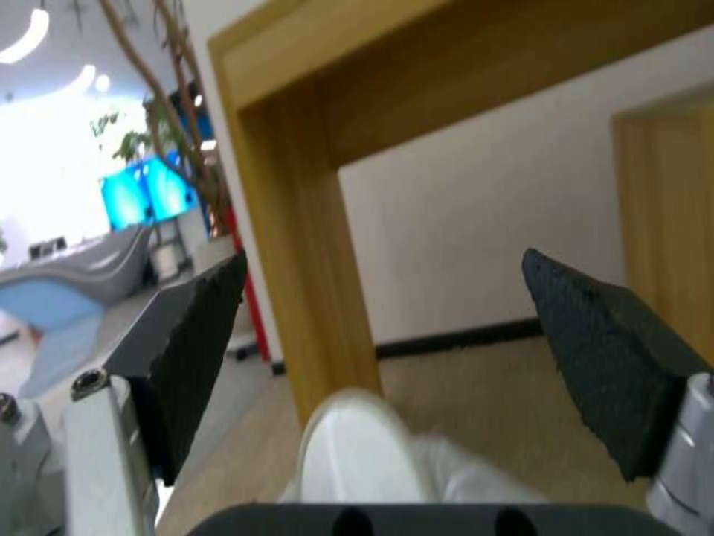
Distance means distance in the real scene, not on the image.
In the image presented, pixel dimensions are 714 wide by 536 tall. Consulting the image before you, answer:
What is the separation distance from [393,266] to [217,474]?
775mm

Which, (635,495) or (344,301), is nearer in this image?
(635,495)

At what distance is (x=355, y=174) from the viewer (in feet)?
4.112

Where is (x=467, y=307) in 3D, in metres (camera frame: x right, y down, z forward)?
(0.377, 0.099, 1.217)

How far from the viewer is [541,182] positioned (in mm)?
1067

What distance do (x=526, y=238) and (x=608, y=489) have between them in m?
0.597

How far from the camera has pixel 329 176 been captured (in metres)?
0.942

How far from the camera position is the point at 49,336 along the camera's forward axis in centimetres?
451.6

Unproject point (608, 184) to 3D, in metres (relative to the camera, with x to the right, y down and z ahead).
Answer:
(0.716, -0.180, 1.007)

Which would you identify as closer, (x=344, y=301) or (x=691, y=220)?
(x=691, y=220)

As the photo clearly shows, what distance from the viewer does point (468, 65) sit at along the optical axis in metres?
0.816

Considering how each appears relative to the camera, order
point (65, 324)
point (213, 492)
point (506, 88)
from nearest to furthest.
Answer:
point (506, 88) < point (213, 492) < point (65, 324)

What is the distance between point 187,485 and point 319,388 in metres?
0.701

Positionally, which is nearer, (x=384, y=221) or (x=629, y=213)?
(x=629, y=213)

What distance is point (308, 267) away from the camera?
768mm

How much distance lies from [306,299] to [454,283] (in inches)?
25.35

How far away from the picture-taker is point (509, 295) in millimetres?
1163

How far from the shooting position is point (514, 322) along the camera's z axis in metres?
1.173

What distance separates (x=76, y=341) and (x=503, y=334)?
4.424 meters

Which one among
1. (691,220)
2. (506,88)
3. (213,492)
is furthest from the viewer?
(213,492)

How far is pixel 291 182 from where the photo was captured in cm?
76.1

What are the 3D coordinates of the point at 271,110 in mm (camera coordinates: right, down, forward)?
(-174, -239, 722)

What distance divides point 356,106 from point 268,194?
36.0 cm
